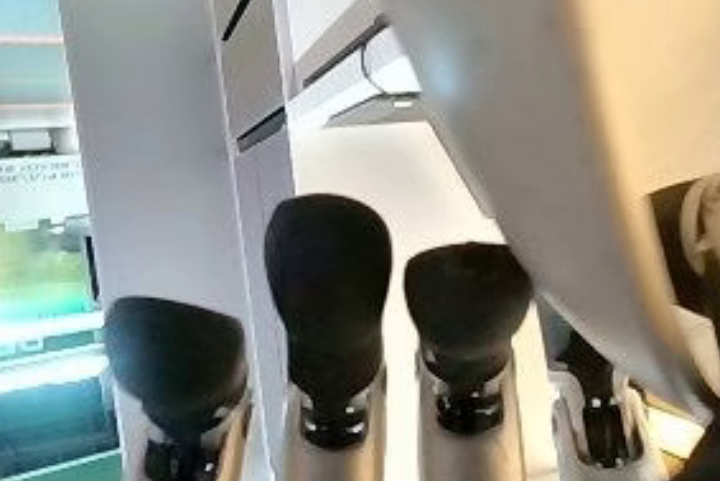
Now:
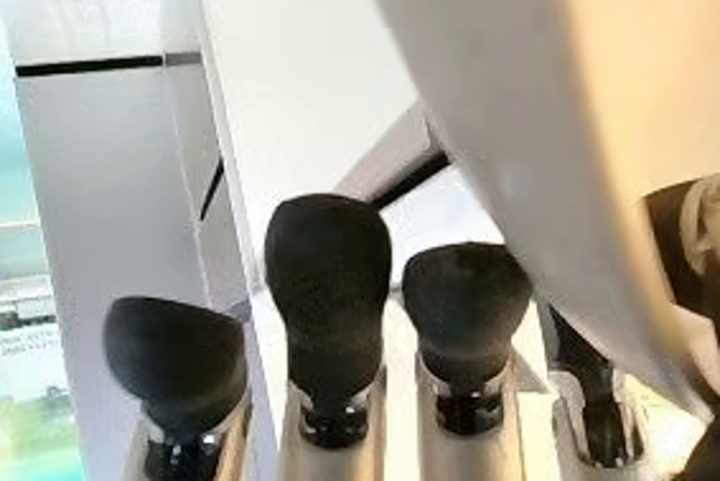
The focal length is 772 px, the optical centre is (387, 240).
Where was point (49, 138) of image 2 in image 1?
out of view
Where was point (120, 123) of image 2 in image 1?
out of view
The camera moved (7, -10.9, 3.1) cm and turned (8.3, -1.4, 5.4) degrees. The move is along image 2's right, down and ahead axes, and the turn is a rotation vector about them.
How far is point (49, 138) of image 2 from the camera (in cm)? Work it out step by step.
Match in image 1: out of view, so can't triangulate
Depth ≈ 168.3 cm
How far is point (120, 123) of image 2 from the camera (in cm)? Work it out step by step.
Match in image 1: out of view, so can't triangulate
Depth ≈ 173.1 cm
